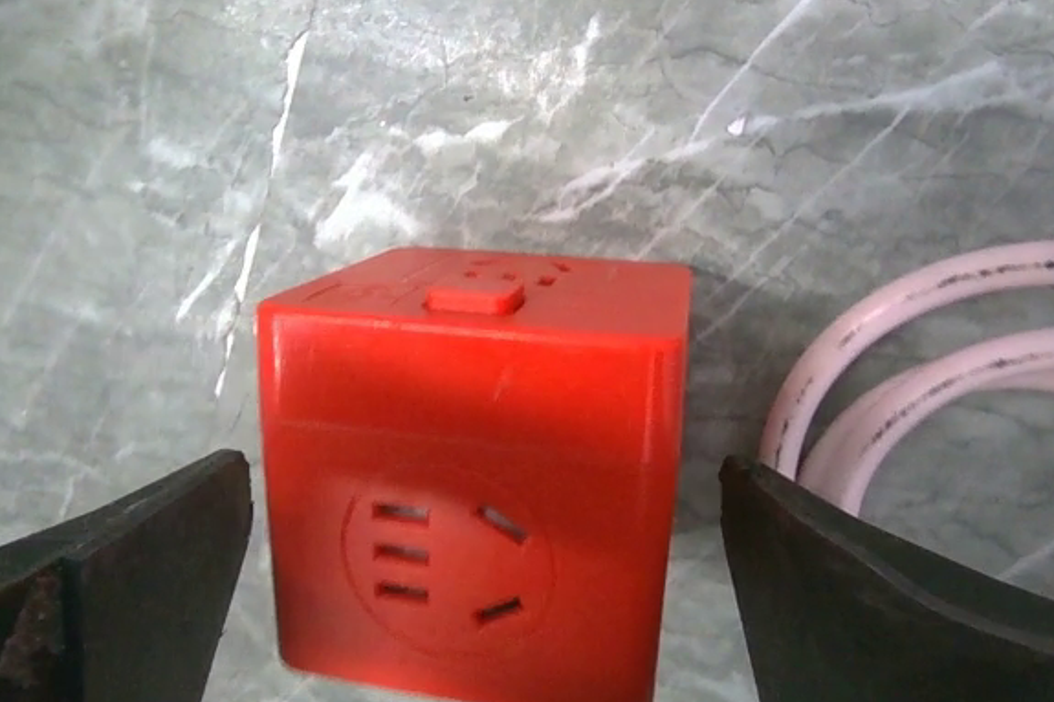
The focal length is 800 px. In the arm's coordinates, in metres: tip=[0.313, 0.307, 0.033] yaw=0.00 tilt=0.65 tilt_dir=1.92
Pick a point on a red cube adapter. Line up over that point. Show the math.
Red cube adapter: at (473, 369)
Spot straight below the gripper: (482, 469)
Error right in the picture ≈ 0.011 m
Error up in the picture ≈ 0.031 m
Picture right, in the arm's axes = (cos(yaw), sin(yaw)) = (cos(0.00), sin(0.00)) = (1.000, 0.000)
Picture up, in the arm's axes = (-sin(yaw), cos(yaw)) = (0.000, 1.000)
Move = error right × picture right + error up × picture up = 0.011 × (1.000, 0.000) + 0.031 × (0.000, 1.000) = (0.011, 0.031) m
New position = tip + move = (0.313, 0.307) + (0.011, 0.031) = (0.324, 0.338) m
Length of the move = √(0.011² + 0.031²) = 0.033 m
Already lined up (within 0.02 m)? 0.033 ≥ 0.02, so no
